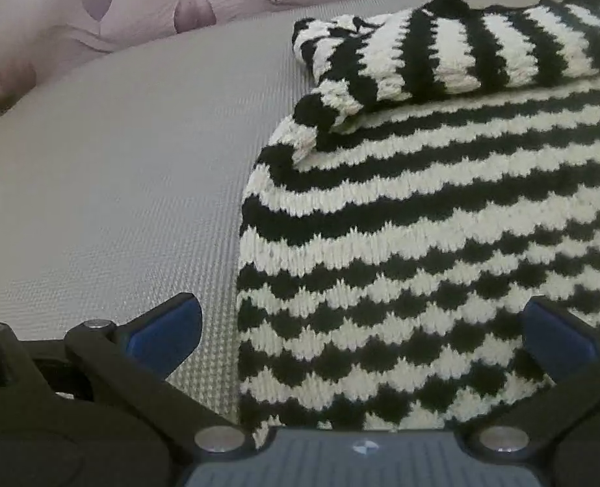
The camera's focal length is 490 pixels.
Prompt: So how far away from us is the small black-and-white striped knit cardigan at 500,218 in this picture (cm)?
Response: About 18.9 cm.

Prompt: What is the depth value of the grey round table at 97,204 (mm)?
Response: About 286 mm.

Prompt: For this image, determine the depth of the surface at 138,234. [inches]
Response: About 9.9 in.

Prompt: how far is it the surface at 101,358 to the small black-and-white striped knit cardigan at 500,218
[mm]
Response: About 162 mm.

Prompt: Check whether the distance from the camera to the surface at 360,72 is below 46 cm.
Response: Yes.

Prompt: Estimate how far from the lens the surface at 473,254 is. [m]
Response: About 0.178 m.

